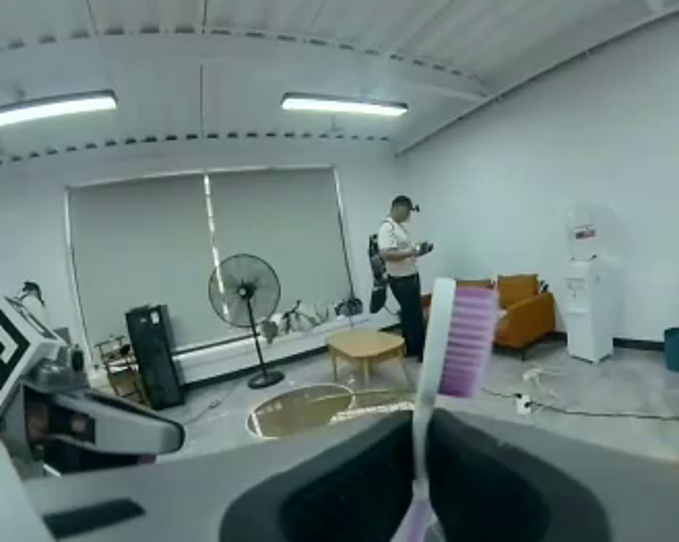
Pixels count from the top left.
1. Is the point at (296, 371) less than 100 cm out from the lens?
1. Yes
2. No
2
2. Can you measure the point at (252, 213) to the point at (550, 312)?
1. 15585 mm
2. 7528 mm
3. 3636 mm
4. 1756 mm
3
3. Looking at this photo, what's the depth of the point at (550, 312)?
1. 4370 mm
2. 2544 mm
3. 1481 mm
2
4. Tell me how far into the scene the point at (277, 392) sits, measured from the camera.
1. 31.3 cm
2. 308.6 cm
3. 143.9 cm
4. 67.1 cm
2
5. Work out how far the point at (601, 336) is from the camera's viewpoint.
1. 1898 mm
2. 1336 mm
1
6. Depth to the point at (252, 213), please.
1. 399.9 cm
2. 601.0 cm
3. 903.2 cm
1
